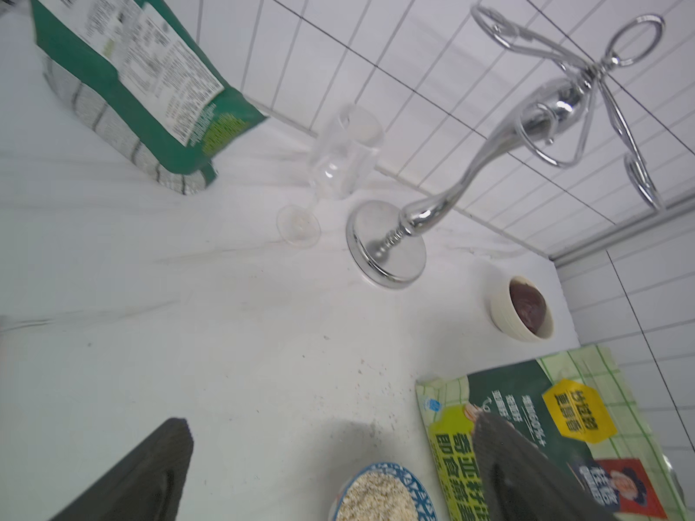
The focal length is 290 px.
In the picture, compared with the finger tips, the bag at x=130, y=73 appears higher.
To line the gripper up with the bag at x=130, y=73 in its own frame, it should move 19 centimeters to the left and 11 centimeters up.
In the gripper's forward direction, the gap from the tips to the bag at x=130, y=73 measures 27 centimeters.
